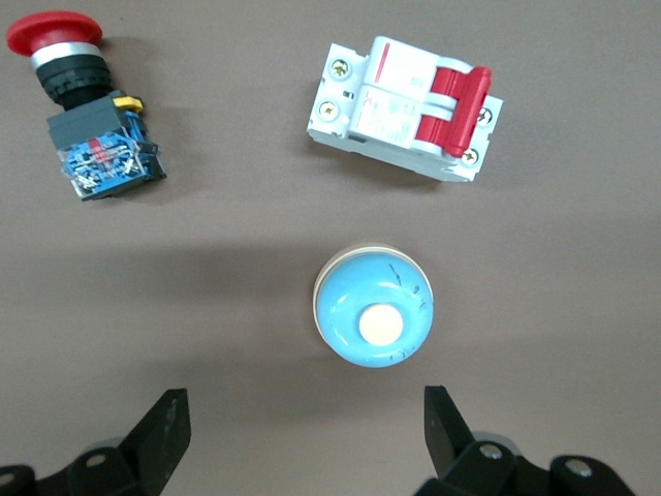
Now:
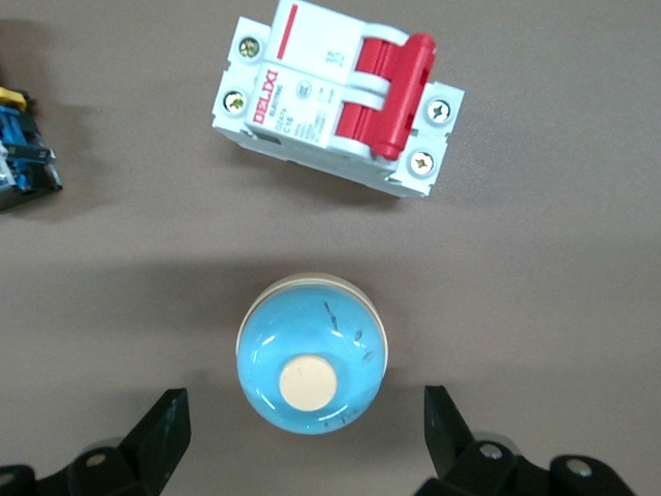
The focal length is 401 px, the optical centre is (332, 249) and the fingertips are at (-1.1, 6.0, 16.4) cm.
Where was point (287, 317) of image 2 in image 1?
[361, 276]
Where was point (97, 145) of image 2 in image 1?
[194, 140]
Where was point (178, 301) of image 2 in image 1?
[253, 271]
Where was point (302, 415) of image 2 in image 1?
[373, 350]
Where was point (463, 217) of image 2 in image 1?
[492, 196]
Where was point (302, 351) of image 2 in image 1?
[375, 301]
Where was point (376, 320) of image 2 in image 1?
[426, 279]
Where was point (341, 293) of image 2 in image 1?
[400, 258]
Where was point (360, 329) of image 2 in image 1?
[417, 284]
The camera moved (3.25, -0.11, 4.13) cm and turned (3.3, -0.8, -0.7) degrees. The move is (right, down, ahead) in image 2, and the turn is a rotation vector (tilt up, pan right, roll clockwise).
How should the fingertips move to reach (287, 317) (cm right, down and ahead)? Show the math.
In image 1: (361, 276)
Lens distortion: small
Without the rotation = (361, 276) rotated by (-3.3, 0.8, 0.7) degrees = (366, 300)
Shift in x = 366 - 287 = 79 px
Pixels from centre = 366 - 332 = 34 px
Depth = (focal length × move right - pixels from centre × move ahead) / shift = (401 × 3.25 - 34 × 4.13) / 79 = (1303.25 - 140.42) / 79 = 1162.83 / 79 = 14.7 cm
Right of the camera = (x - centre x) × depth / focal length = (287 - 332) × 14.7 / 401 = -1.6 cm
Down from the camera = (y - centre y) × depth / focal length = (317 - 249) × 14.7 / 401 = 2.5 cm
Offset = (right, down, depth) - fingertips = (-1.6, 2.5, 14.7) - (-1.1, 6.0, 16.4) = (-0.5, -3.5, -1.7) cm
Would closing now pinch that exact spot? no
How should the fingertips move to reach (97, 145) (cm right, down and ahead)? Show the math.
In image 1: (194, 140)
Lens distortion: small
Without the rotation = (194, 140) rotated by (-3.3, 0.8, 0.7) degrees = (203, 163)
Shift in x = 203 - 97 = 106 px
Pixels from centre = 203 - 332 = -129 px
Depth = (focal length × move right - pixels from centre × move ahead) / shift = (401 × 3.25 - (-129) × 4.13) / 106 = (1303.25 - (-532.77)) / 106 = 1836.02 / 106 = 17.3 cm
Right of the camera ≈ -10.3 cm
Down from the camera ≈ -4.6 cm
Offset = (right, down, depth) - fingertips = (-10.3, -4.6, 17.3) - (-1.1, 6.0, 16.4) = (-9.2, -10.6, 0.9) cm
Would closing now pinch that exact spot? no
